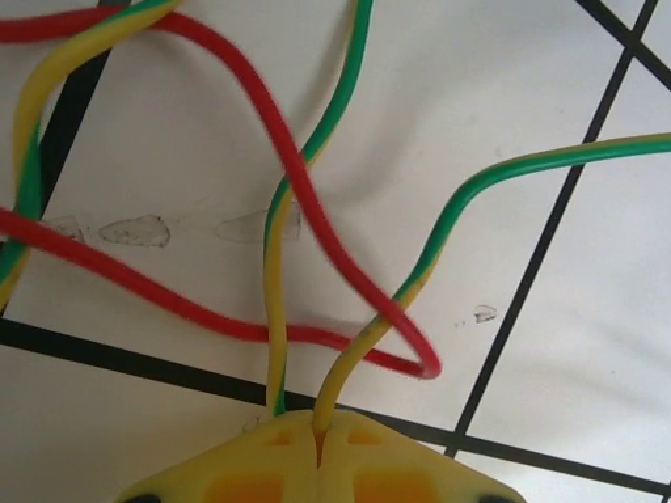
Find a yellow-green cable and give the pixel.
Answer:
(575, 152)

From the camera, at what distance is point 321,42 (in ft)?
0.28

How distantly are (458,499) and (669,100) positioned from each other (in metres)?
0.12

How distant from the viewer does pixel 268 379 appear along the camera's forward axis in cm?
9.6

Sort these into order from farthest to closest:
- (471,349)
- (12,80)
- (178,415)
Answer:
(471,349), (178,415), (12,80)

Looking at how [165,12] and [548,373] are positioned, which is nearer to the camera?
[165,12]

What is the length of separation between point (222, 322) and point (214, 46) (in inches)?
1.77

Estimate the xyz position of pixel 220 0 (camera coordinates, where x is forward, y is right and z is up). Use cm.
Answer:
(7.8, -1.8, 3.9)

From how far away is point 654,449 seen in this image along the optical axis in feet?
0.53

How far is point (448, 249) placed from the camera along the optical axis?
0.357 feet

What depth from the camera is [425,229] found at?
105 millimetres

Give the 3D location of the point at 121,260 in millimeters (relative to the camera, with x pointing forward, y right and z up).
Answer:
(80, -34, -1)

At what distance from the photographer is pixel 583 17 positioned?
0.367 feet

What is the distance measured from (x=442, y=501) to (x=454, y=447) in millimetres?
62

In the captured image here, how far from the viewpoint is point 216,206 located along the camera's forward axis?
0.09 m

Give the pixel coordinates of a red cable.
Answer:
[91,260]

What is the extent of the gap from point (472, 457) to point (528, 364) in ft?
0.09

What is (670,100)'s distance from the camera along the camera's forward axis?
13.0cm

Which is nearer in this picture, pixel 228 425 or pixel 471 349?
pixel 228 425
